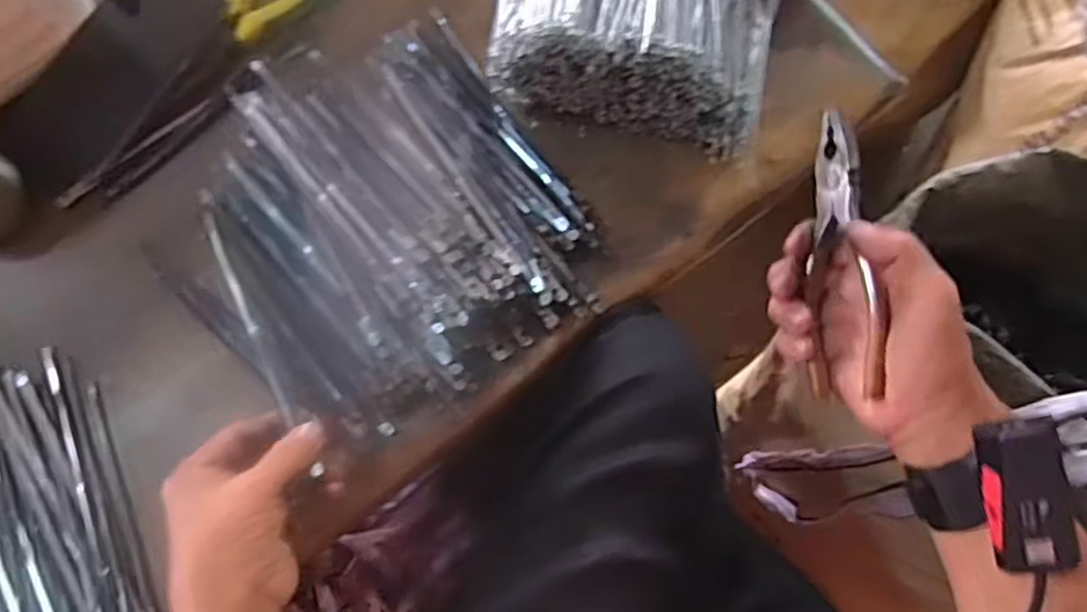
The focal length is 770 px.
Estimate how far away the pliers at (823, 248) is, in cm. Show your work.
Edges: (825, 113), (877, 398)
Actual size across the line of sight ≈ 15.8 cm
Size in pixels = √((877 − 825)² + (398 − 113)²) = 290 px
Distance from the camera = focal length × actual size ÷ size in pixels = 770 × 15.8 ÷ 290 = 42.0 cm
